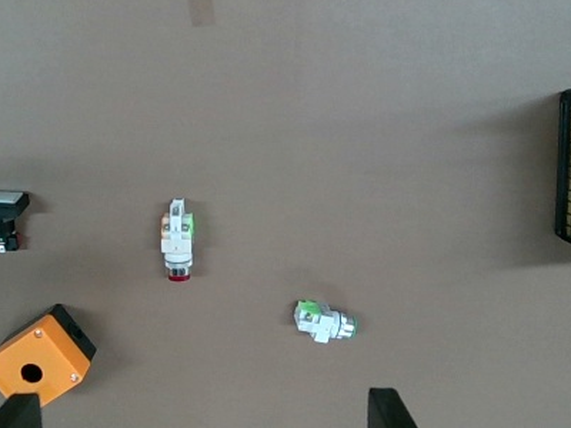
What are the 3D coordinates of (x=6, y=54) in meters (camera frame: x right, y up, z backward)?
(-0.276, 0.157, -0.520)

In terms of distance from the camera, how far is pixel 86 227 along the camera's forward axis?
1.871ft

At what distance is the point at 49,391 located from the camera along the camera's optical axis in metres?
0.54

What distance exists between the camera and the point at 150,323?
23.75 inches

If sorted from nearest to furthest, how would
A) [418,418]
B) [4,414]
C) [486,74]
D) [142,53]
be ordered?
[4,414], [142,53], [486,74], [418,418]

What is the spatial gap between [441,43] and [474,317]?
0.30 meters

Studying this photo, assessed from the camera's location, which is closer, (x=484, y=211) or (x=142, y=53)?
(x=142, y=53)

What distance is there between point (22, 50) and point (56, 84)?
46 mm

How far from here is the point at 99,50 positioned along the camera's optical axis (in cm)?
52.8

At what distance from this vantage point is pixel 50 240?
570mm

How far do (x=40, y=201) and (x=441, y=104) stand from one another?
0.43 meters

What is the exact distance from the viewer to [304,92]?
559 millimetres

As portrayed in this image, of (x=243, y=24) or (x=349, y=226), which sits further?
(x=349, y=226)

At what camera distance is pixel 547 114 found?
1.935 ft

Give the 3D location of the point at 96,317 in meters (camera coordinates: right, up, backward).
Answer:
(-0.208, -0.113, -0.596)

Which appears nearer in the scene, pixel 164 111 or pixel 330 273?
pixel 164 111

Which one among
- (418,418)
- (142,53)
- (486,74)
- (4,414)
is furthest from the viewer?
(418,418)

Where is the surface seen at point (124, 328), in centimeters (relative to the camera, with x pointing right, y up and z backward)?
(-17.8, -12.7, -60.2)

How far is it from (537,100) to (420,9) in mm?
156

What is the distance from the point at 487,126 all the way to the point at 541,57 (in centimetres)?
8.6

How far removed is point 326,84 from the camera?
1.834 feet

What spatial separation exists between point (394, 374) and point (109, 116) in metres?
0.42

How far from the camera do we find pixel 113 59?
531mm
